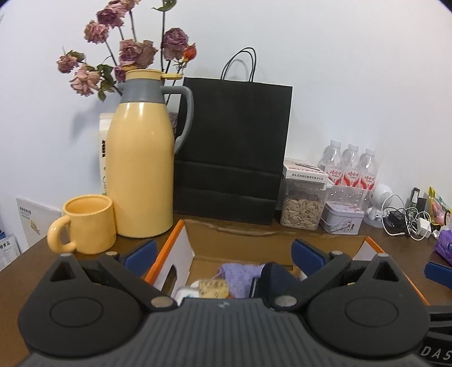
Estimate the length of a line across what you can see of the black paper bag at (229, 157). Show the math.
Real span ≈ 32.0 cm
Opposite edges: (223, 219), (238, 81)
Span in the image = √((238 − 223)² + (219 − 81)²) = 139 px
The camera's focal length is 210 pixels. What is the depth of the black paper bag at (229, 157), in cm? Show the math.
Depth = focal length × real span / span in the image = 210 × 32.0 / 139 = 48.3 cm
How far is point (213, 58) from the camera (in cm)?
50.0
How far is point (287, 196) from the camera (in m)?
0.469
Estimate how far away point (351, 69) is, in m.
0.467
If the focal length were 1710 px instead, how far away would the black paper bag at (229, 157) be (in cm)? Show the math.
Depth = focal length × real span / span in the image = 1710 × 32.0 / 139 = 393.7 cm
